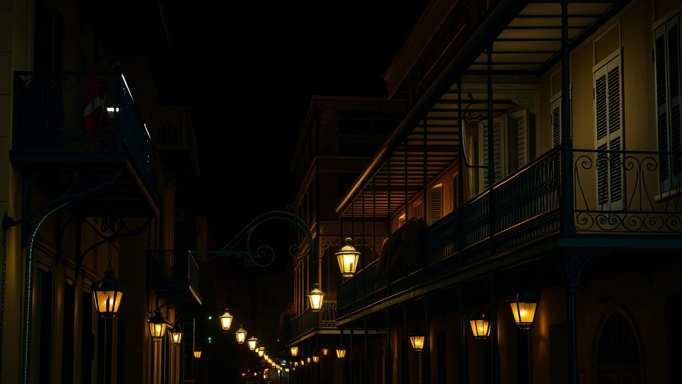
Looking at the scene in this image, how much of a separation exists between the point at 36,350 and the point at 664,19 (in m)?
8.91

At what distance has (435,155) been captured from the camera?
23.8m

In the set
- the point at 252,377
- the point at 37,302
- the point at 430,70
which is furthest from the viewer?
the point at 252,377

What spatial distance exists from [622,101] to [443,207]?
12.0m

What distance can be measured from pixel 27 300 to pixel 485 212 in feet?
20.8

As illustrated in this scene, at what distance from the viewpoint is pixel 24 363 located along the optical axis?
37.4 ft

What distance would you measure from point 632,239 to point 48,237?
7.56 metres

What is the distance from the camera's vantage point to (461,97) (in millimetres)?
17969

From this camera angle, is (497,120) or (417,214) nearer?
(497,120)

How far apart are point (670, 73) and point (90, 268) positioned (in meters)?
10.3

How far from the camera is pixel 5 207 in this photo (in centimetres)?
1107

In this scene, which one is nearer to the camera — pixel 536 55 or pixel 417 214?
pixel 536 55

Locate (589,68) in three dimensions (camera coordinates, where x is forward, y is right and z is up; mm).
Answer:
(15133, 3622, 1799)

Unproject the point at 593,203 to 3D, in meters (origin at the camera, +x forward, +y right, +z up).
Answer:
(14.63, 3.55, -0.16)

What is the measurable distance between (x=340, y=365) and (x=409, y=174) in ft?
71.8

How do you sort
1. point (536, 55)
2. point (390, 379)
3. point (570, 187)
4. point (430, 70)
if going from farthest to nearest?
point (430, 70) > point (390, 379) > point (536, 55) > point (570, 187)

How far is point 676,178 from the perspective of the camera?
12.0 meters

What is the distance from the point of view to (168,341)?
35406mm

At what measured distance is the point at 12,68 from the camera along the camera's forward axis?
1127 centimetres

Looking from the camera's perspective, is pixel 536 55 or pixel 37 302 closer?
pixel 37 302

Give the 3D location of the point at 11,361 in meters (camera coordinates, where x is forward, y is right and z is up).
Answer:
(11.23, -3.56, -1.82)

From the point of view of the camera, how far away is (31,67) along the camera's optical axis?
39.5 feet

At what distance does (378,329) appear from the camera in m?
30.4
